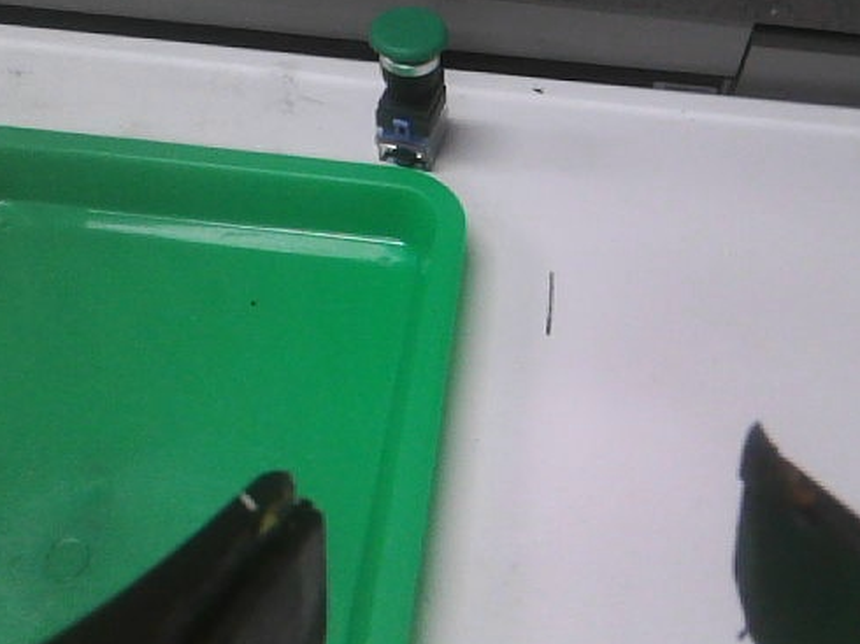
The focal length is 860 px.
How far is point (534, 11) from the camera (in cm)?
48.5
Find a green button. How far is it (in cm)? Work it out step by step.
Pixel: (409, 35)
Opposite edges: (371, 35), (446, 35)
Size in the image = 446 - 371 = 75 px
Physical size ≈ 3.6 cm
Depth = focal length · physical size / size in the image = 860 · 3.6 / 75 = 41.3 cm
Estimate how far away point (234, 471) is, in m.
0.349
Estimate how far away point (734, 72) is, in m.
0.517
